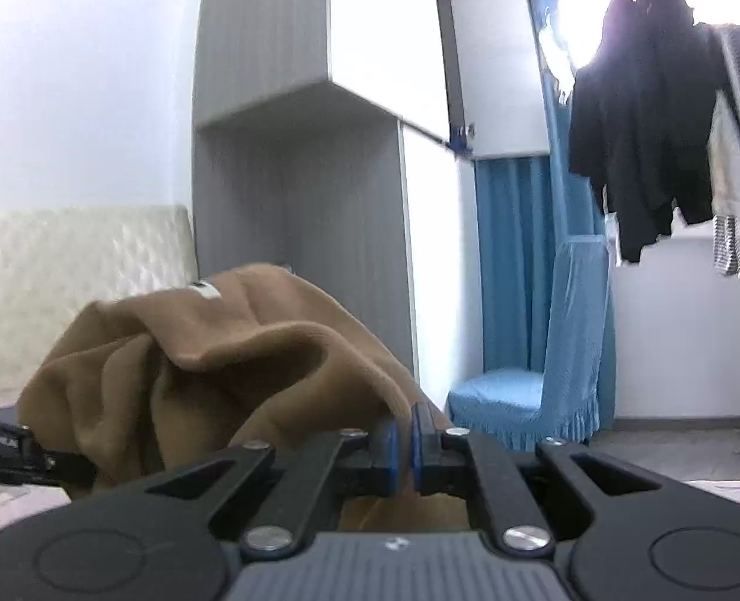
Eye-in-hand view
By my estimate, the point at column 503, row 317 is 6.7 ft from the camera.
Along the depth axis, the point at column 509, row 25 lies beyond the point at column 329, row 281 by 0.9 ft.
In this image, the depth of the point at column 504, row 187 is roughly 6.5 ft.
